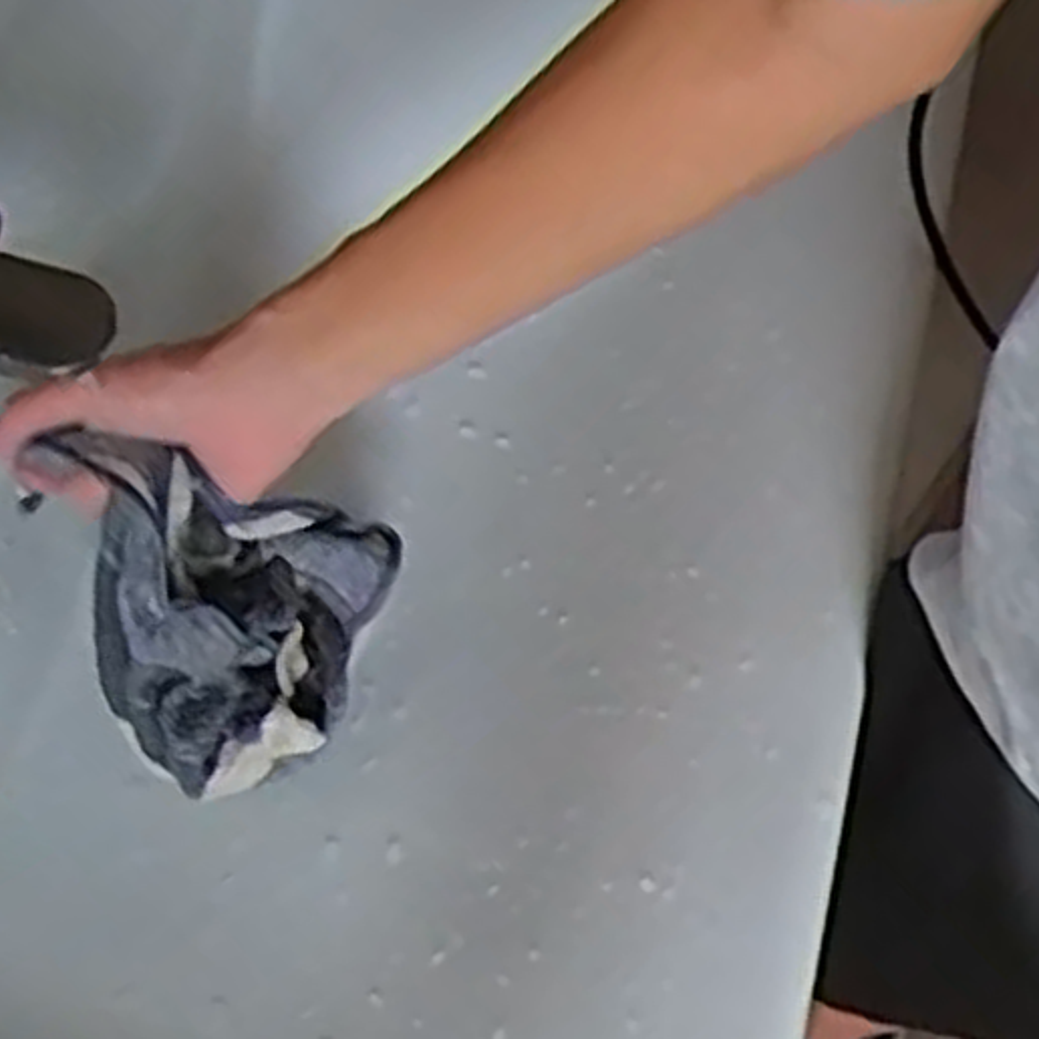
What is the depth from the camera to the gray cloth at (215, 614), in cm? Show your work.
Edges: (40, 436), (322, 747)
Actual span parallel to the image plane ≈ 18.5 cm
Apparent span = √((322 − 40)² + (747 − 436)²) = 420 px
Focal length ≈ 1470 px
Depth = focal length × actual span / apparent span = 1470 × 18.5 / 420 = 64.8 cm
